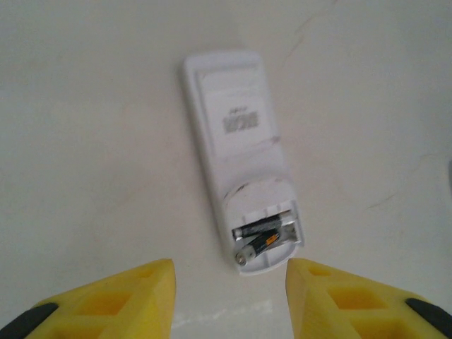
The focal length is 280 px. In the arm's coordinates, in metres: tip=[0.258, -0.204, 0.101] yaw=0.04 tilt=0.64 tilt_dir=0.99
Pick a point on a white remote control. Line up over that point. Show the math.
White remote control: at (240, 162)
Spot straight below the gripper: (175, 232)
Gap right in the picture ≈ 0.038 m
Gap up in the picture ≈ 0.044 m
Picture right, in the arm's axes = (cos(yaw), sin(yaw)) = (cos(0.04), sin(0.04)) = (0.999, 0.040)
Picture up, in the arm's axes = (-sin(yaw), cos(yaw)) = (-0.040, 0.999)
Move = gap right × picture right + gap up × picture up = 0.038 × (0.999, 0.040) + 0.044 × (-0.040, 0.999) = (0.036, 0.045) m
Target = tip + move = (0.258, -0.204) + (0.036, 0.045) = (0.294, -0.159) m
Length of the move = √(0.036² + 0.045²) = 0.058 m
Already lined up (within 0.02 m)? 0.058 ≥ 0.02, so no
